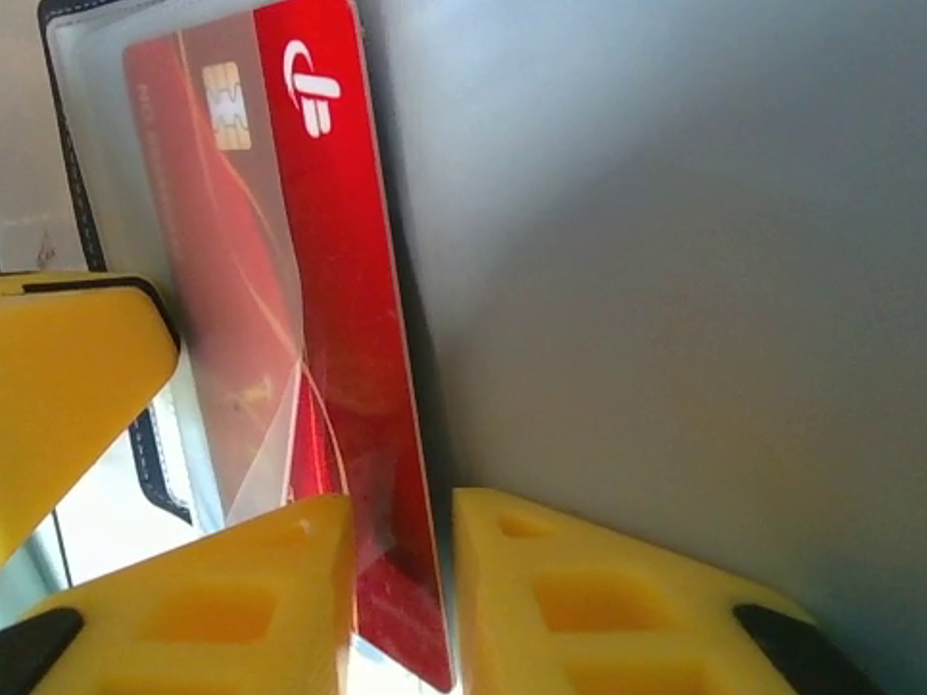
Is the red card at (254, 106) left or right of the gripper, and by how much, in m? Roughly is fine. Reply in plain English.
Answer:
The side-to-side move that centers the gripper on the red card at (254, 106) is 0.02 metres left.
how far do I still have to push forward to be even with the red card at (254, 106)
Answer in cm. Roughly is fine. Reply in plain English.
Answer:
For the fingertips to be even with the red card at (254, 106), the arm must advance 2 centimetres.
